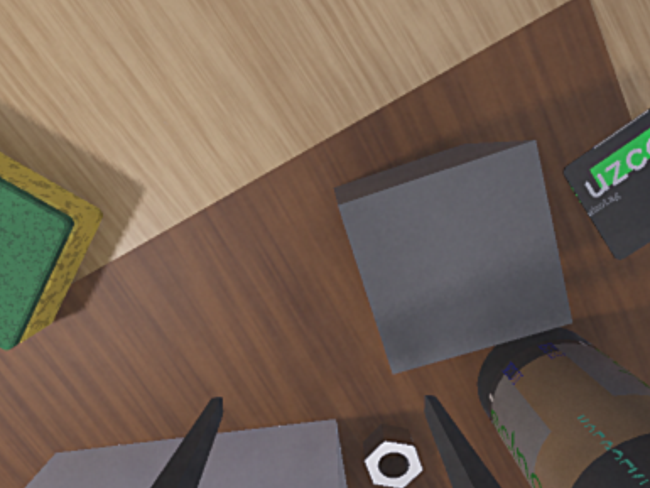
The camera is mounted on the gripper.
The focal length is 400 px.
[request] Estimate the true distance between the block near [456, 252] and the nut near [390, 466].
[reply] 14.4 centimeters
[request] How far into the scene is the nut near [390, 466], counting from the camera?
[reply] 21.1 centimeters
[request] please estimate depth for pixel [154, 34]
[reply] 16.9 centimeters
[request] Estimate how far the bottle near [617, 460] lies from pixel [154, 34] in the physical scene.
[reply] 23.0 centimeters
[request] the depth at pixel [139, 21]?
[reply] 16.8 centimeters
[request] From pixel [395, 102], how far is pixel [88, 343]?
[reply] 19.2 centimeters
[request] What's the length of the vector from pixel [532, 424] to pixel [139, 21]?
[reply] 23.0 centimeters
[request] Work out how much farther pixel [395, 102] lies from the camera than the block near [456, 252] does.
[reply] 4.8 centimeters
